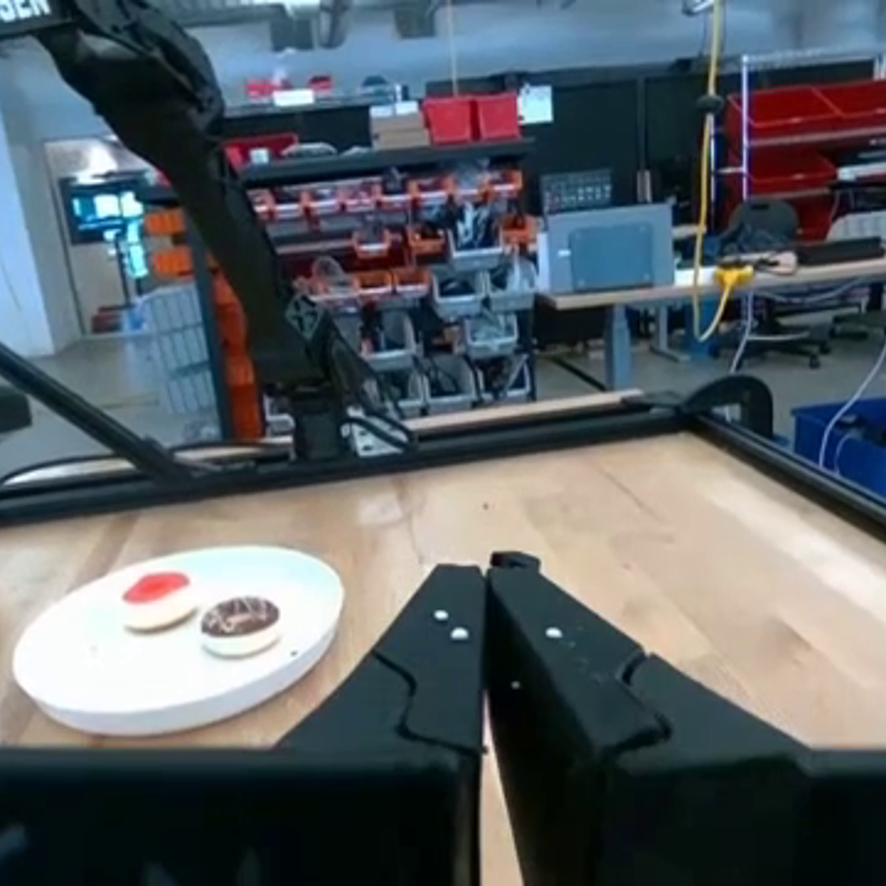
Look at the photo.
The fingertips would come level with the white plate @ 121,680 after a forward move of 278 millimetres.
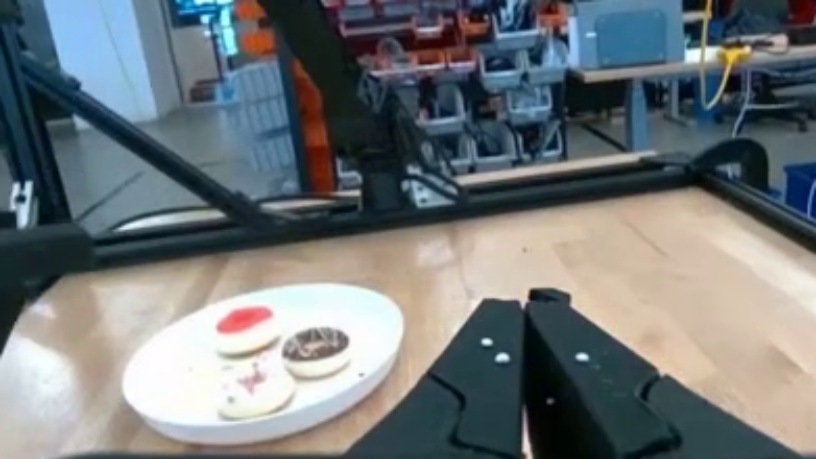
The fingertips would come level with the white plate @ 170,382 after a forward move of 295 millimetres.
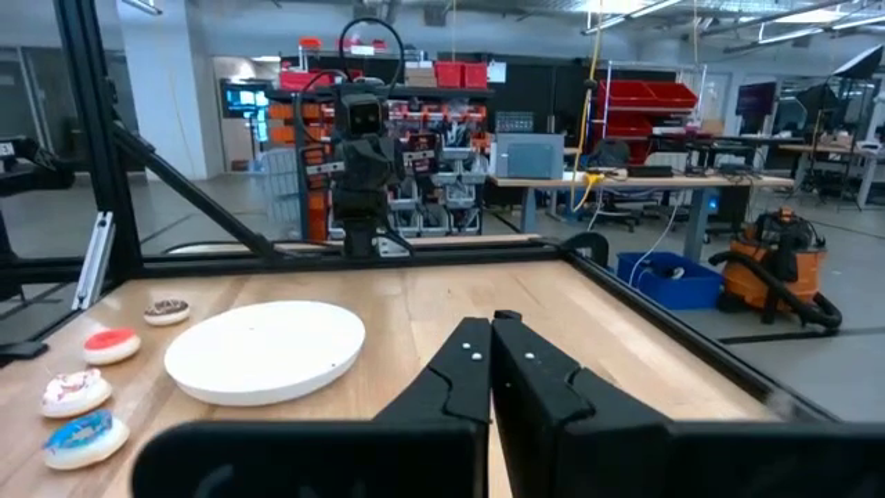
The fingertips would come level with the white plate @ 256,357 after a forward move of 297 millimetres.
